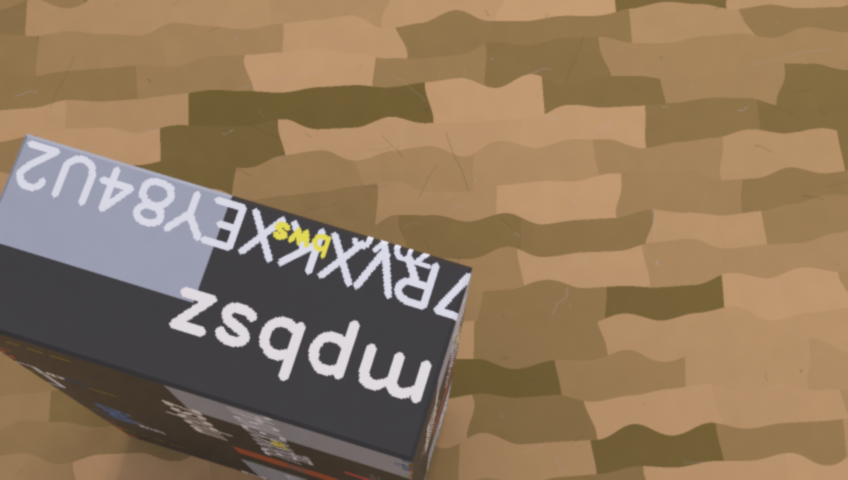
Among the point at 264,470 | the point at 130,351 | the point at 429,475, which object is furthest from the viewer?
the point at 429,475

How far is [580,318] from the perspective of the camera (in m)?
0.43

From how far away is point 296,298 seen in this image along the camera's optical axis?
253 millimetres

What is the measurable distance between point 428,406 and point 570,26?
0.23m

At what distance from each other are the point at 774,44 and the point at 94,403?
0.25 metres

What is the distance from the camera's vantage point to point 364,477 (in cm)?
30.4

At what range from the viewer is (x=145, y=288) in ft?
0.83

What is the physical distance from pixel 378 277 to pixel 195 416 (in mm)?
60

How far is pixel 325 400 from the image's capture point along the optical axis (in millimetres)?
248

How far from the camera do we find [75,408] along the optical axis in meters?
0.42

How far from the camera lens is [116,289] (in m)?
0.25

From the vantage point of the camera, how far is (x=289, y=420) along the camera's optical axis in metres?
0.25

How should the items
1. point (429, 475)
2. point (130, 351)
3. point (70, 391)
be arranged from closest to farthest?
point (130, 351) → point (70, 391) → point (429, 475)

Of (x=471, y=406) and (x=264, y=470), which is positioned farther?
(x=471, y=406)

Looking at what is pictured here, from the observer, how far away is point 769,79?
0.45 metres

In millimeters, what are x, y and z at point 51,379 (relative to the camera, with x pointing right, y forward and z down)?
(-83, 309, 31)

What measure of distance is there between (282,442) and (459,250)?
0.516ft

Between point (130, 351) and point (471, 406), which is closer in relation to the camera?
point (130, 351)

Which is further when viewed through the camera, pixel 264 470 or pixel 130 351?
pixel 264 470

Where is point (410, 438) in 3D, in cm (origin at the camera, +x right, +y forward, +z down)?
(-0.2, 24.6, 3.5)

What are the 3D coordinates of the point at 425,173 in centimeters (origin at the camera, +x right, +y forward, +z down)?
(0.0, 43.8, -2.1)

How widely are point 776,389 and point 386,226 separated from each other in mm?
130

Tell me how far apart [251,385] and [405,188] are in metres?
0.20
